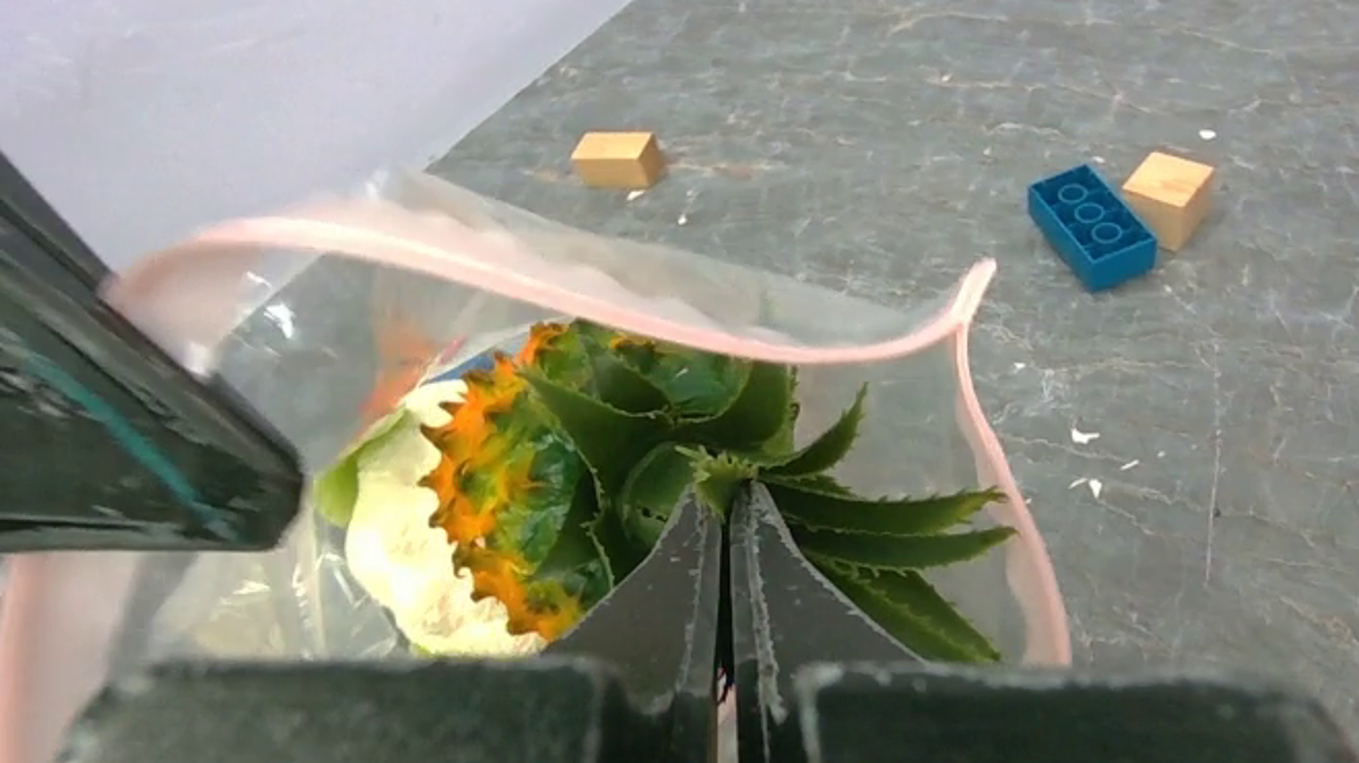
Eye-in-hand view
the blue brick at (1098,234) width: 3.8 cm
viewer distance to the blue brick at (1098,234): 41.3 cm
